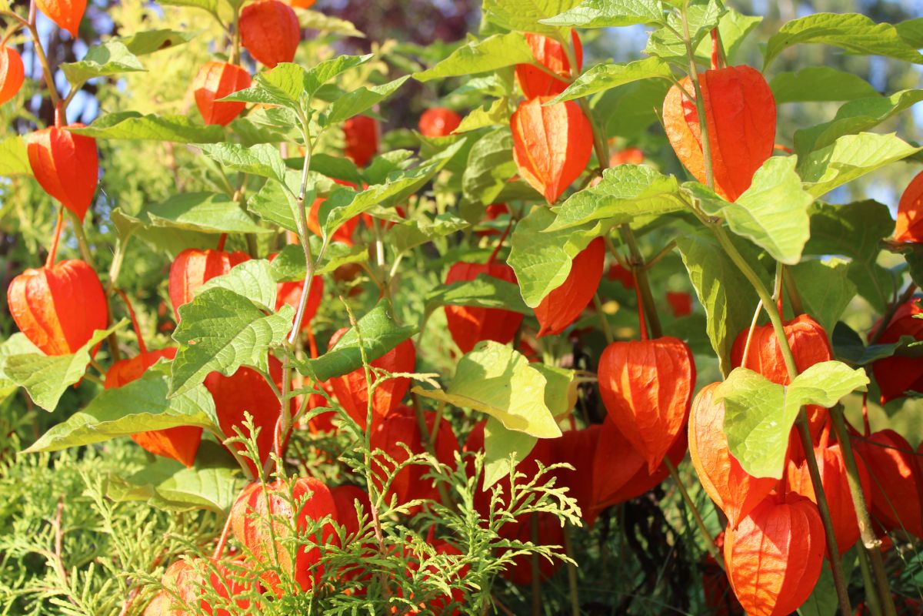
[request] What's the distance from my viewpoint to the reddish stem seen at (133,321)? I need it in mm. Number only.
[reply] 599
[request] Give me the range from the camera to the green leaf seen at (131,413). I need it in mm. Number only.
[reply] 540
[request] Using depth, how far is the orange lantern husk seen at (725,125) from the reddish stem seen at (133,321)? I need it in mm. Number only.
[reply] 290
